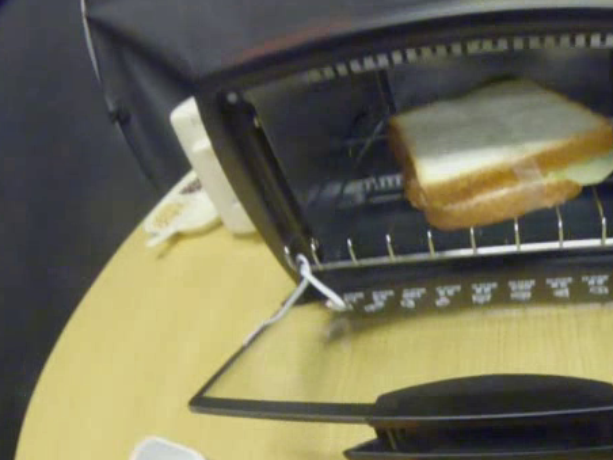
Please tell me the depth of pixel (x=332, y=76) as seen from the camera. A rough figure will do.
around 0.21m

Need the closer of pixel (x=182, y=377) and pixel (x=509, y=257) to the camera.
pixel (x=509, y=257)

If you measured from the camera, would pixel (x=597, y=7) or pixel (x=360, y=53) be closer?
pixel (x=597, y=7)

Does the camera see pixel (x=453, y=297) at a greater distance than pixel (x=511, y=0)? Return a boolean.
true

